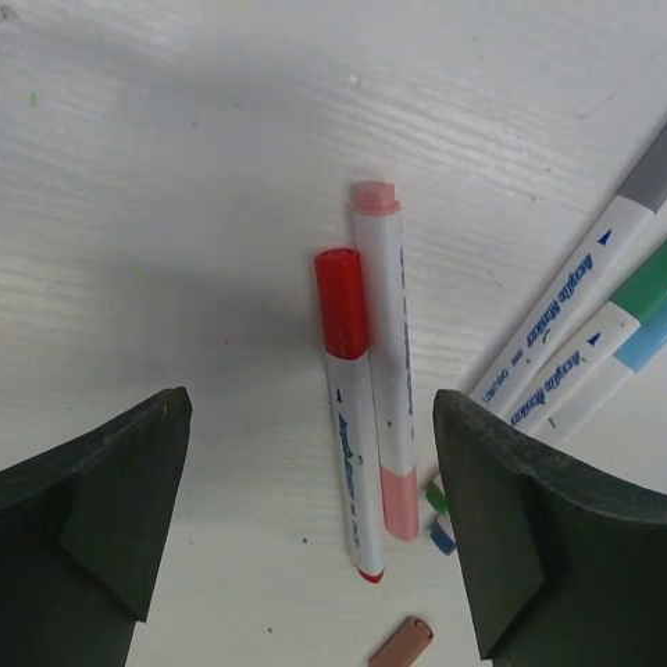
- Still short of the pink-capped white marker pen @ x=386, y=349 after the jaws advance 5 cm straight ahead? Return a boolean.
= false
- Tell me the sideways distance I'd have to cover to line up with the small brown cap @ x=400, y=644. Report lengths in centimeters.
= right by 3.4
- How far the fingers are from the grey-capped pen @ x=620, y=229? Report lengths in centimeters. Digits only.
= 10.6
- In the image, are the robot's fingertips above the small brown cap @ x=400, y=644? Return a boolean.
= true
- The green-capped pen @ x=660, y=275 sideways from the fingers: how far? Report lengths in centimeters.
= right by 11.2
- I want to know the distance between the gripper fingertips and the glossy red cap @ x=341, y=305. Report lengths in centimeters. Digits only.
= 2.8
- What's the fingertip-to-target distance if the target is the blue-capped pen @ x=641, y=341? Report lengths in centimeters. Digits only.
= 11.5
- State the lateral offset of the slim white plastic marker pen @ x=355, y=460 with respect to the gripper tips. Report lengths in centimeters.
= right by 1.4
